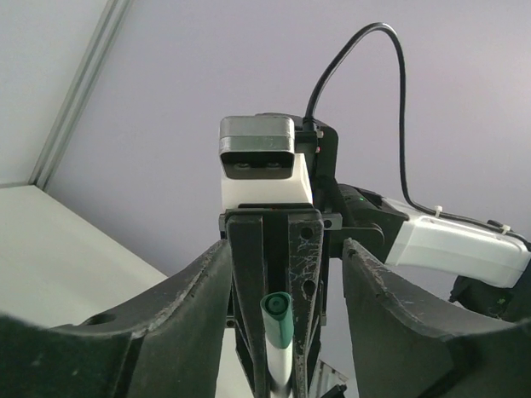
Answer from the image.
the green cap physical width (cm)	1.2
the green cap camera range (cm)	14.7
